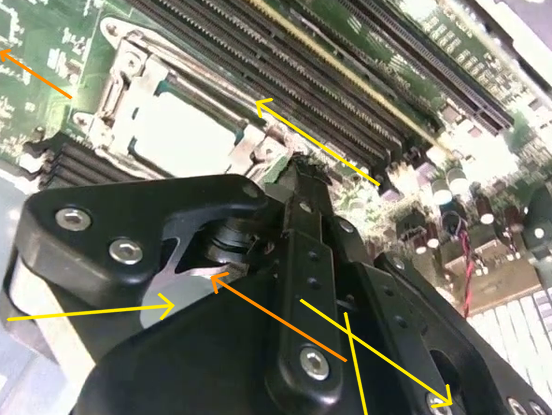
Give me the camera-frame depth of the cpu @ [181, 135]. Around 171 millimetres
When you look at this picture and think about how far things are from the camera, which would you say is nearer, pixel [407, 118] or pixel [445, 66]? Pixel [445, 66]
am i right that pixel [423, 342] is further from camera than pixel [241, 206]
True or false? False
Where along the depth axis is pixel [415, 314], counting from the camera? Around 100 millimetres
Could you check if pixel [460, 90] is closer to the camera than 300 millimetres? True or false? True
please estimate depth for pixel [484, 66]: Around 136 millimetres
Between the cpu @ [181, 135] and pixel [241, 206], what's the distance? Around 80 millimetres
